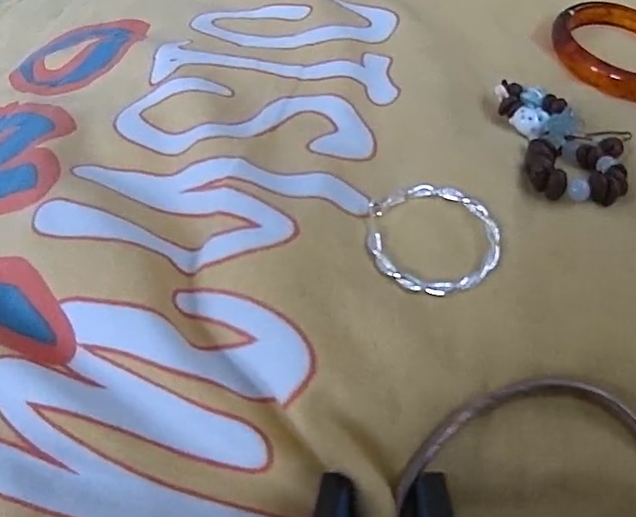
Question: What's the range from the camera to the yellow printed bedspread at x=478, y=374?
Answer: 4.7 inches

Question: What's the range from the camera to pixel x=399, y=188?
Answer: 6.5 inches

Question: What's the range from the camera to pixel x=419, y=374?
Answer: 4.7 inches

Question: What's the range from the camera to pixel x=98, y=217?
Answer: 6.6 inches

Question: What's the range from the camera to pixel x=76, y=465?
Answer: 4.3 inches

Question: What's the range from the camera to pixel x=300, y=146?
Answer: 7.3 inches

